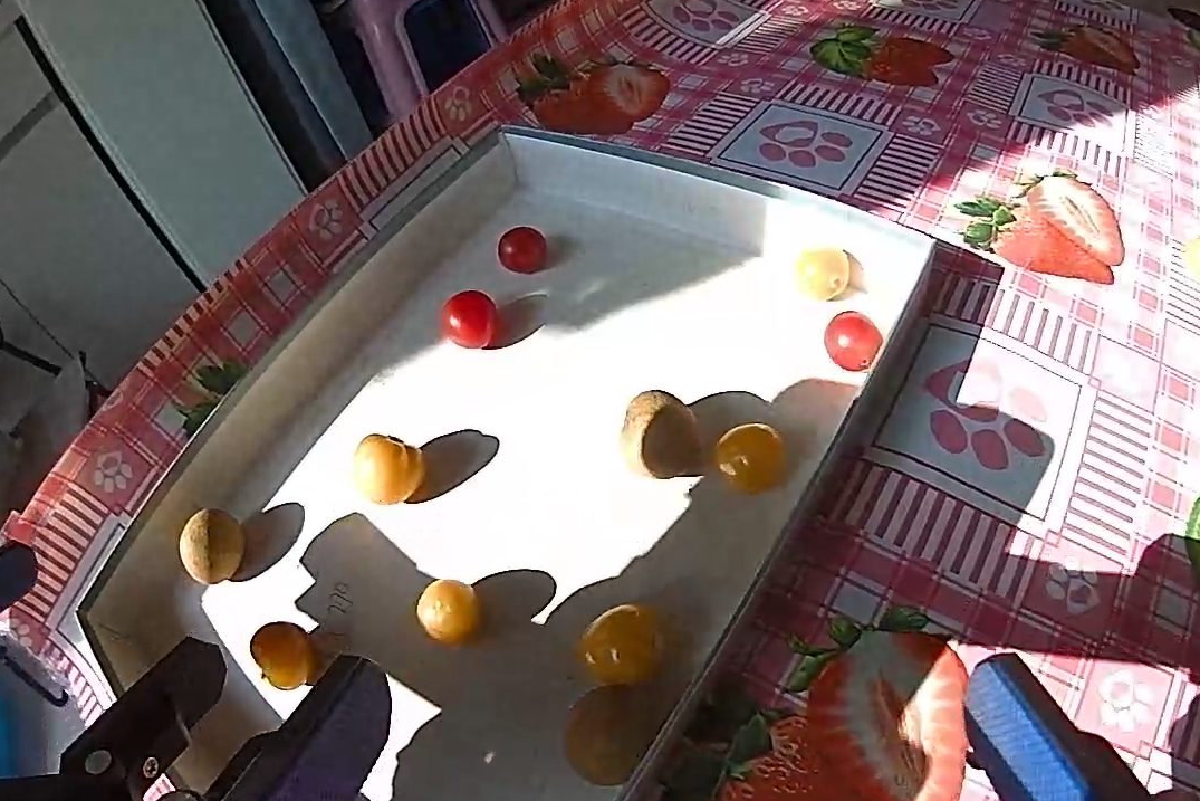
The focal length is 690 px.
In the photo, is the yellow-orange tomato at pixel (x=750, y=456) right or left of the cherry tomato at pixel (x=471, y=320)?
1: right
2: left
1: right
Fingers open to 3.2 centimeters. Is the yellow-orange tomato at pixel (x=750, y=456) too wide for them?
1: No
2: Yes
1: No
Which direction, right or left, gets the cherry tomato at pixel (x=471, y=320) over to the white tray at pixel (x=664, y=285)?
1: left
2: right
2: right
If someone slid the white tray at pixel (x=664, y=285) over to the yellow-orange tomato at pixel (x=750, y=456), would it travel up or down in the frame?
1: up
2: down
2: down
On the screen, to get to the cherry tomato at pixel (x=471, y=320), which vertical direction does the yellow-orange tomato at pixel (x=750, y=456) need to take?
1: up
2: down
1: up
